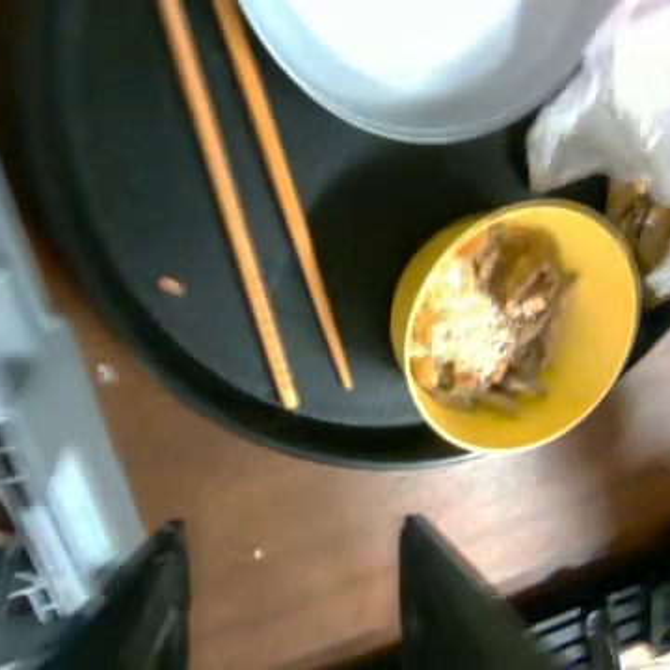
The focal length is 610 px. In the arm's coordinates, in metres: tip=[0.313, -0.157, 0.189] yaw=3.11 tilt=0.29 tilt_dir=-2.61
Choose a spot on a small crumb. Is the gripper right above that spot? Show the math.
Small crumb: at (168, 281)
Spot straight below the gripper: (194, 283)
Offset right in the picture ~ -0.012 m
Offset up in the picture ~ 0.002 m
Picture right, in the arm's axes = (cos(yaw), sin(yaw)) = (cos(3.11), sin(3.11)) = (-1.000, 0.032)
Picture up, in the arm's axes = (-sin(yaw), cos(yaw)) = (-0.032, -1.000)
Move = offset right * picture right + offset up * picture up = -0.012 * (-1.000, 0.032) + 0.002 * (-0.032, -1.000) = (0.012, -0.002) m
Target = tip + move = (0.313, -0.157) + (0.012, -0.002) = (0.325, -0.159) m
Distance to move = sqrt(0.012**2 + (-0.002)**2) = 0.012 m
Lined up (within 0.02 m)? 0.012 < 0.02, so yes
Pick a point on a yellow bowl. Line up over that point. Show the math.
Yellow bowl: at (598, 335)
Spot straight below the gripper: (194, 283)
Offset right in the picture ~ 0.195 m
Offset up in the picture ~ -0.029 m
Picture right, in the arm's axes = (cos(yaw), sin(yaw)) = (cos(3.11), sin(3.11)) = (-1.000, 0.032)
Picture up, in the arm's axes = (-sin(yaw), cos(yaw)) = (-0.032, -1.000)
Move = offset right * picture right + offset up * picture up = 0.195 * (-1.000, 0.032) + (-0.029) * (-0.032, -1.000) = (-0.194, 0.035) m
Target = tip + move = (0.313, -0.157) + (-0.194, 0.035) = (0.119, -0.122) m
Distance to move = sqrt((-0.194)**2 + 0.035**2) = 0.197 m
Lined up before the move (within 0.02 m)? 0.197 >= 0.02, so no
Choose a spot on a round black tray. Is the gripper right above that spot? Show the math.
Round black tray: at (121, 187)
Spot straight below the gripper: (194, 283)
Offset right in the picture ~ -0.029 m
Offset up in the picture ~ 0.044 m
Picture right, in the arm's axes = (cos(yaw), sin(yaw)) = (cos(3.11), sin(3.11)) = (-1.000, 0.032)
Picture up, in the arm's axes = (-sin(yaw), cos(yaw)) = (-0.032, -1.000)
Move = offset right * picture right + offset up * picture up = -0.029 * (-1.000, 0.032) + 0.044 * (-0.032, -1.000) = (0.028, -0.045) m
Target = tip + move = (0.313, -0.157) + (0.028, -0.045) = (0.341, -0.202) m
Distance to move = sqrt(0.028**2 + (-0.045)**2) = 0.053 m
Lined up (within 0.02 m)? 0.053 >= 0.02, so no
